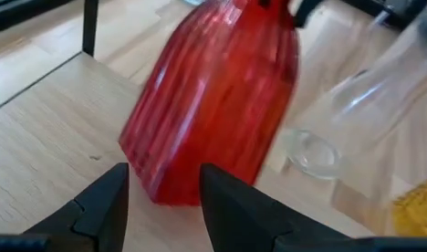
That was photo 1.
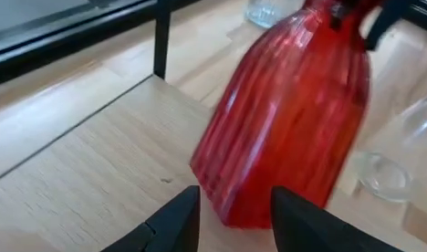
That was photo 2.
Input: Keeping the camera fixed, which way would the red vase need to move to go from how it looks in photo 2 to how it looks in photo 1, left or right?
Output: Left
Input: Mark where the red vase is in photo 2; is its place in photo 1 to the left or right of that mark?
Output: Left
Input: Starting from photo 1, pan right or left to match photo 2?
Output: Left
